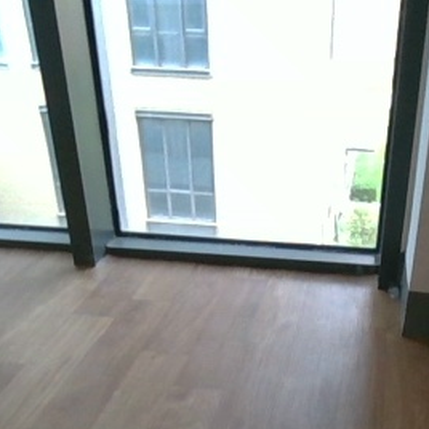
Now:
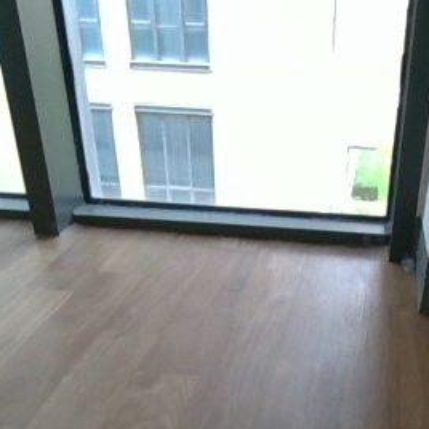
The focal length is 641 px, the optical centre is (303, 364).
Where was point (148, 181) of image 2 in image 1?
[149, 184]
